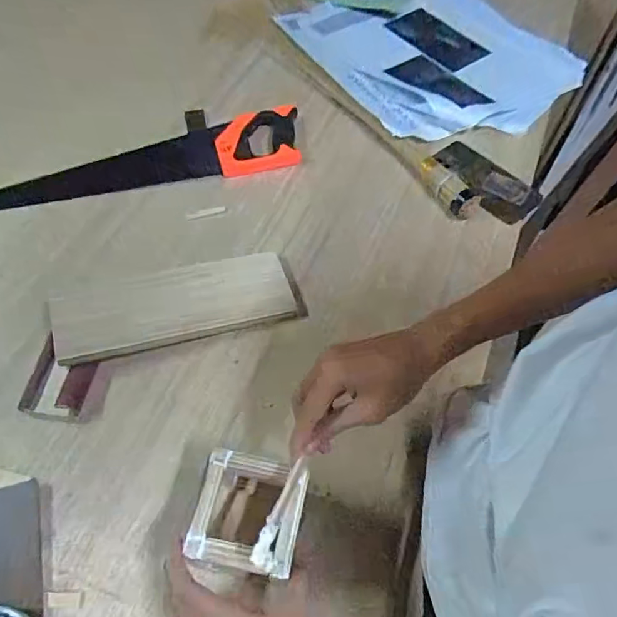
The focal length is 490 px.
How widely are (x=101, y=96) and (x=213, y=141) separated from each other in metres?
0.549

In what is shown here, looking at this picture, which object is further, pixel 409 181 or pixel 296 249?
pixel 409 181

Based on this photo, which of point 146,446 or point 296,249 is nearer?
point 146,446

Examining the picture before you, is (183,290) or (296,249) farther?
(296,249)

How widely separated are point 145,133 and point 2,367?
2.791 ft

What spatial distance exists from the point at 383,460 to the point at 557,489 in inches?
9.85

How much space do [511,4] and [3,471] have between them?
5.208ft

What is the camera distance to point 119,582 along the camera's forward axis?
1.483ft

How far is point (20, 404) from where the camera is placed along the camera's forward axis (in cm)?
52.7

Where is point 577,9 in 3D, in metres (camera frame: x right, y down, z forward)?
(0.722, -0.802, 1.412)

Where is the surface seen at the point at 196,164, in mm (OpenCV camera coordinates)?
(-169, -216, 753)

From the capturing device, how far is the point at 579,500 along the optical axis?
0.269 meters

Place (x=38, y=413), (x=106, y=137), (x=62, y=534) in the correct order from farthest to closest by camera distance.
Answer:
(x=106, y=137) → (x=38, y=413) → (x=62, y=534)

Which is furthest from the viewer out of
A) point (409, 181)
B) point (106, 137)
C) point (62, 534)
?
point (106, 137)

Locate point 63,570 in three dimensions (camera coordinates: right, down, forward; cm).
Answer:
(-24.1, 25.8, 45.5)

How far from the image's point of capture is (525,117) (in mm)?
863

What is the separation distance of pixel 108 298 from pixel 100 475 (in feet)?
0.682

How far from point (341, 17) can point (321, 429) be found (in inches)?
34.76

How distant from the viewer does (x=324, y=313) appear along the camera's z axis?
25.00 inches

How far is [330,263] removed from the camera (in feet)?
2.235

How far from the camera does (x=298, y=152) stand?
76.1 centimetres

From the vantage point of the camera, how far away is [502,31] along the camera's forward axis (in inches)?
38.77

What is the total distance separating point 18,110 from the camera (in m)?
1.094
